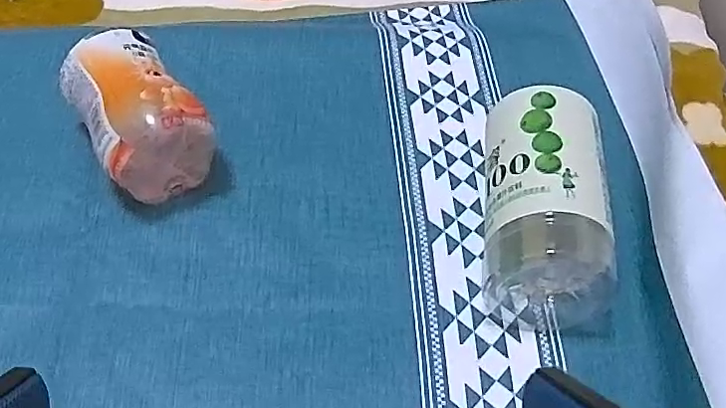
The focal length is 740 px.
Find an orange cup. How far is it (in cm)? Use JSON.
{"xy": [143, 131], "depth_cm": 34.7}
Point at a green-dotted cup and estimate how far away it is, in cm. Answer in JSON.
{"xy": [549, 196], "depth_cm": 31.1}
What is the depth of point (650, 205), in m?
0.356
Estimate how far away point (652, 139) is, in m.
0.367
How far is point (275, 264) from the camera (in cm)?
36.5
